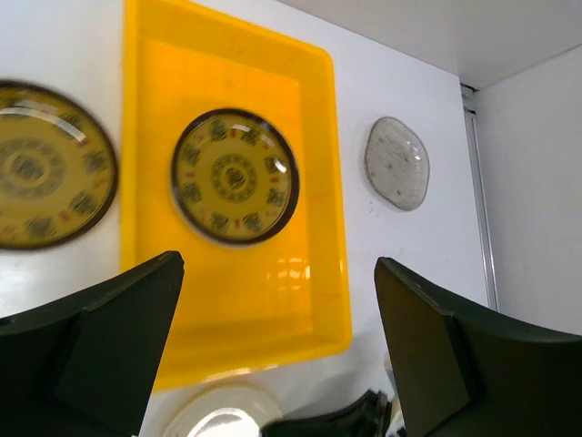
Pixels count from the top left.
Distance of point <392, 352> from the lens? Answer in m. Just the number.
0.122
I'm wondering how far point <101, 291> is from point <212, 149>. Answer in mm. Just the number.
307
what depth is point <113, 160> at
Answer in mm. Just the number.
346
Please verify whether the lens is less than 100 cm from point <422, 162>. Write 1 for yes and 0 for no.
1
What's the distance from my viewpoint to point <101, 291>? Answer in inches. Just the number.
3.9
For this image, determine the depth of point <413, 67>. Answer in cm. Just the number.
65.9
